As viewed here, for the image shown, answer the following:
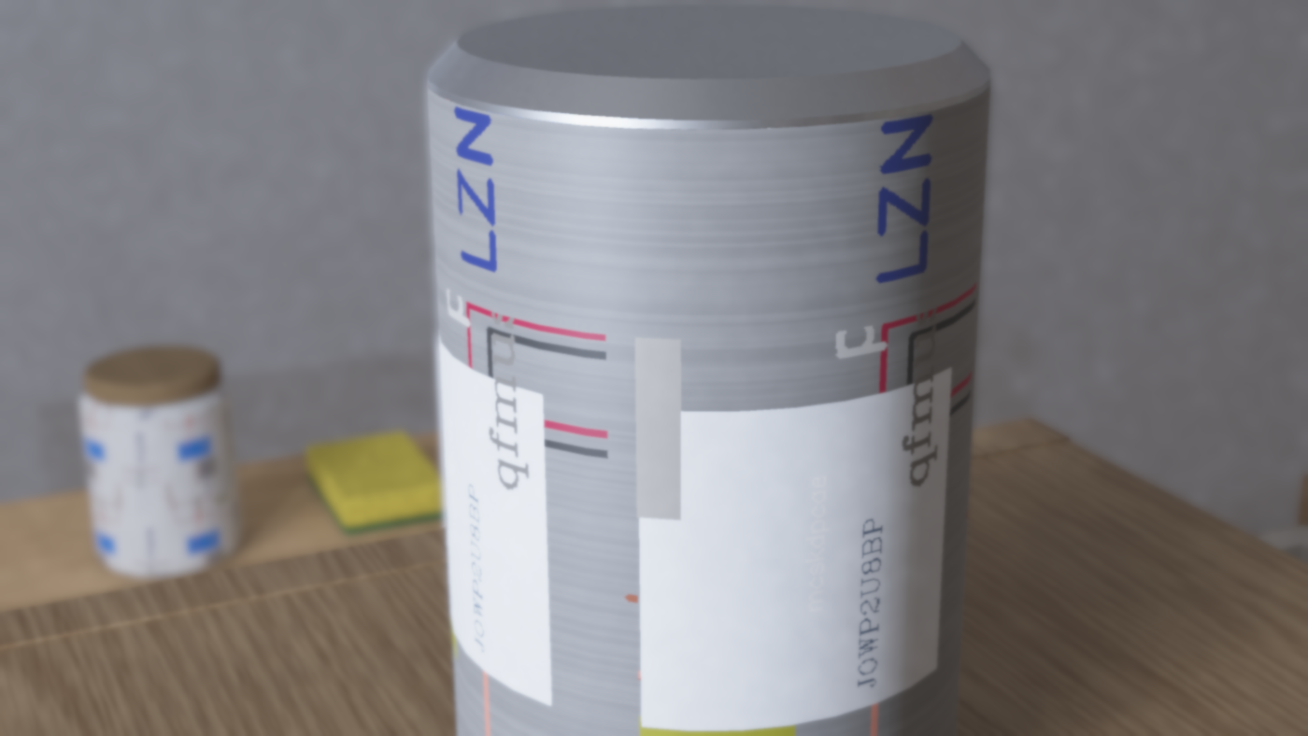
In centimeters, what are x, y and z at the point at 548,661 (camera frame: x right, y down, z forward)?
(-1.4, 3.8, 23.1)

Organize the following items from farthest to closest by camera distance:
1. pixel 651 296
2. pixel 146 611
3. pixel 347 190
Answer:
1. pixel 347 190
2. pixel 146 611
3. pixel 651 296

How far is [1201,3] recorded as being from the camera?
3005 millimetres

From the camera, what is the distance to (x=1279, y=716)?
28.4cm

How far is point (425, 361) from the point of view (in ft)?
8.499

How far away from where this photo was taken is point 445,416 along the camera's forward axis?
0.794ft

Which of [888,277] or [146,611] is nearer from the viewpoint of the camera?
[888,277]

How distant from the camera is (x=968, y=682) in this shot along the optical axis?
11.63 inches

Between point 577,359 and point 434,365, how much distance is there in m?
2.403

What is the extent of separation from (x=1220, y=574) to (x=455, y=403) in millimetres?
168

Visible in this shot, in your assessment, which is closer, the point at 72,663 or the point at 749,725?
the point at 749,725

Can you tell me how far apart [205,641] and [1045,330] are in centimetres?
285.9

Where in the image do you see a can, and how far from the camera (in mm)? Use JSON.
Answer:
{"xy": [707, 367], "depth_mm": 211}

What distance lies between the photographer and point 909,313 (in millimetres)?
218

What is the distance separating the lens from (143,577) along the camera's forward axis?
3.650ft

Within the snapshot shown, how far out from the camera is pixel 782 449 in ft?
0.707

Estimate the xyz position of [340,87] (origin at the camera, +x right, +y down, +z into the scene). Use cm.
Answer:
(-42.3, -37.9, 241.9)

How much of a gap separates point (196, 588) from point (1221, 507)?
128.56 inches
